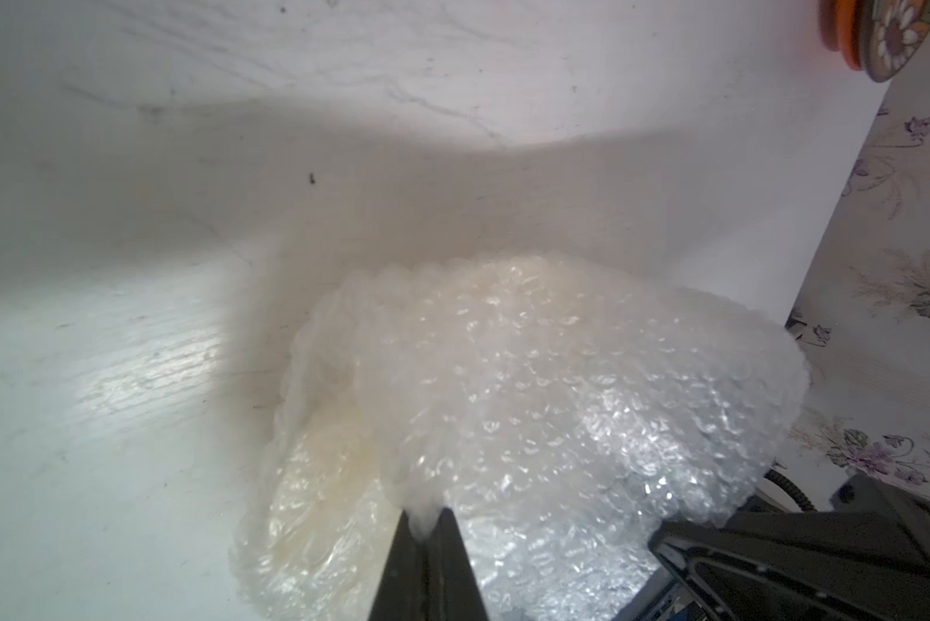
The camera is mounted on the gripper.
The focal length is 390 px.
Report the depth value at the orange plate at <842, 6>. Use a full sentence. The orange plate at <842, 6> appears at a camera distance of 22.7 cm.
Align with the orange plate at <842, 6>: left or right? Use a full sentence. Relative to my fingers, the orange plate at <842, 6> is on my right.
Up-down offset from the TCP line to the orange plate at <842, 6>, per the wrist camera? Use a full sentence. In the gripper's frame, the orange plate at <842, 6> sits relative to its pointing line, up or down, at 12.9 cm up.
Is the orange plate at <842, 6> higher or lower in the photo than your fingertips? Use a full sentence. In the photo, the orange plate at <842, 6> appears higher than the fingertips.
